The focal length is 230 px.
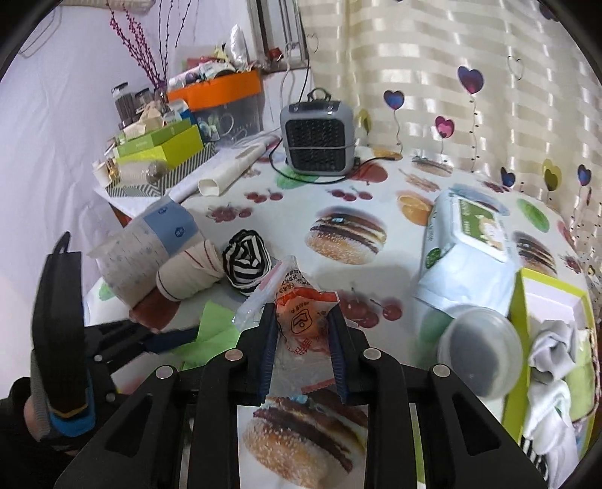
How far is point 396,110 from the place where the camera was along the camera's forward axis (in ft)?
1.323

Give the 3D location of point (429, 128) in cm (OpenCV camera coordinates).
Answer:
(28.4, -26.9, 39.3)

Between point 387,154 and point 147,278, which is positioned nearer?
point 147,278

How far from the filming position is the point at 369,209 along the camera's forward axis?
12.36 inches

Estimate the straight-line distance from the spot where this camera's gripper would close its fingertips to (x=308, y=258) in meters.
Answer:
0.135

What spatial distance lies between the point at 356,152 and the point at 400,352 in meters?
0.427

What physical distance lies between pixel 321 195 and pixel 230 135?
1.410ft

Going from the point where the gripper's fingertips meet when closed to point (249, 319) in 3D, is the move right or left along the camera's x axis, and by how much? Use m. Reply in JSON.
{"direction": "left", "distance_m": 0.029}

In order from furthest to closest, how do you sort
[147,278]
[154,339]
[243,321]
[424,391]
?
[147,278]
[154,339]
[243,321]
[424,391]

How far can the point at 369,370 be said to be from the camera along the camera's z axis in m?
0.072

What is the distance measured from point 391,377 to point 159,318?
0.250 meters

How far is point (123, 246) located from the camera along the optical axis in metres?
0.213

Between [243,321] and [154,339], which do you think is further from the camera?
[154,339]

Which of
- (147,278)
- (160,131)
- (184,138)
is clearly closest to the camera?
(147,278)

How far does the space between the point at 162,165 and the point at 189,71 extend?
32.9 centimetres

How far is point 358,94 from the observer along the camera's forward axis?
17.31 inches

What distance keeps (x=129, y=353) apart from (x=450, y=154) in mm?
629

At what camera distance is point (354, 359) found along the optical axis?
3.08 inches

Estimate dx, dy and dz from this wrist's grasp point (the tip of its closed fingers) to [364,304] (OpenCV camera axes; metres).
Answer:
(0.060, 0.014, 0.082)

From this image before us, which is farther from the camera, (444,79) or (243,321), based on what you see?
(444,79)

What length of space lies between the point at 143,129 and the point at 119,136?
11.49 inches

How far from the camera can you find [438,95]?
0.341m

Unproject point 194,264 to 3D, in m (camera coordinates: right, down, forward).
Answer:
(-0.104, 0.012, 0.213)

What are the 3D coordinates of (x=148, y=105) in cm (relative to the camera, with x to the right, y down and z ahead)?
(-60.3, -58.9, 63.7)

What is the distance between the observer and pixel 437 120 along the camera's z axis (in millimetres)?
373

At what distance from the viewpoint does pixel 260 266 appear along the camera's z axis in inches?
9.34

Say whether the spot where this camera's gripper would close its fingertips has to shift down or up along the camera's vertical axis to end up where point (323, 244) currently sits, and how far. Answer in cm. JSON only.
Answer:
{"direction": "up", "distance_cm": 4.5}
